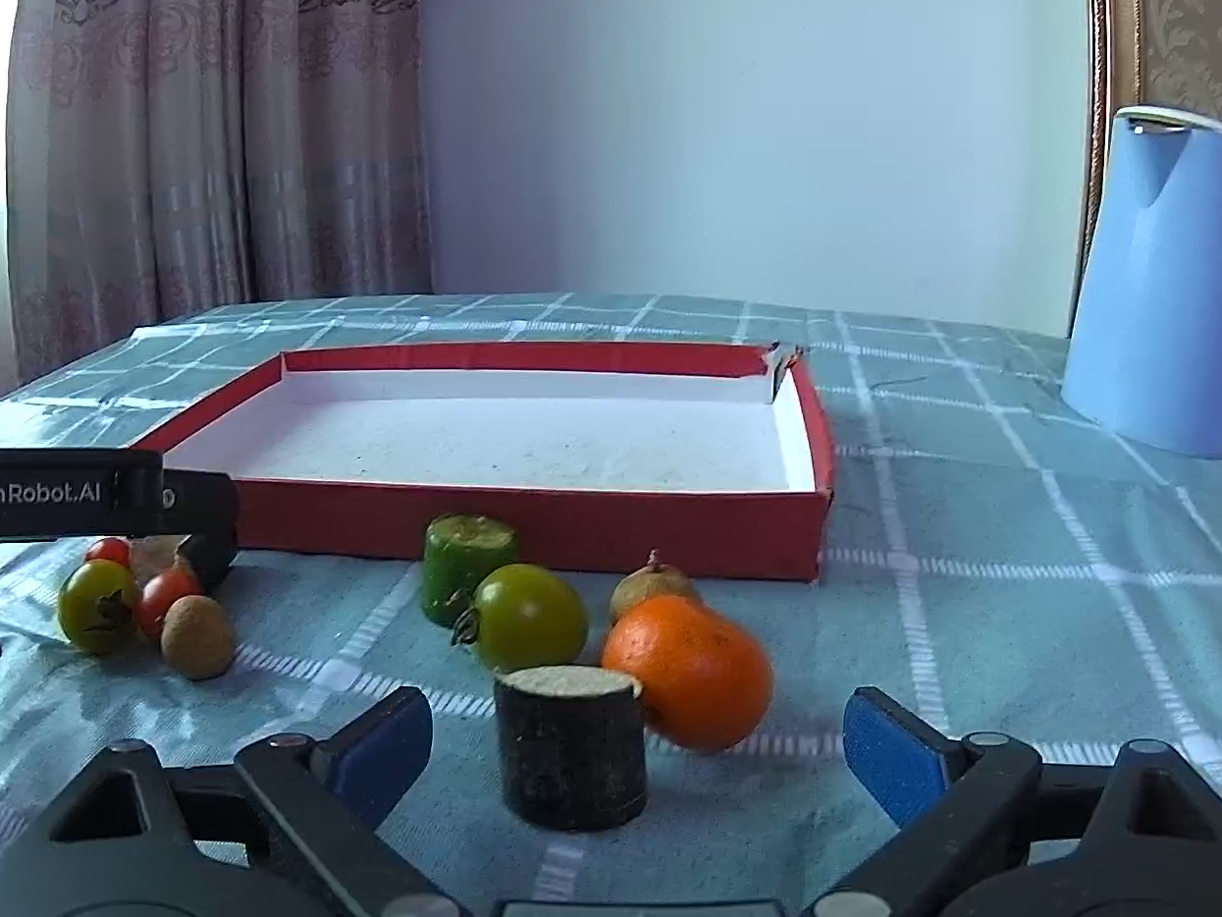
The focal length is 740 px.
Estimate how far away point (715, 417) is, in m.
0.393
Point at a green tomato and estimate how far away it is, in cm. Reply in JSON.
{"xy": [529, 616], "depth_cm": 20.1}
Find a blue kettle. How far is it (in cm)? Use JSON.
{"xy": [1160, 281], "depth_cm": 36.7}
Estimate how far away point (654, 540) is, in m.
0.251
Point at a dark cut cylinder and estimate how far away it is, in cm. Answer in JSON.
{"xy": [570, 760], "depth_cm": 14.7}
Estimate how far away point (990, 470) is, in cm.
34.7
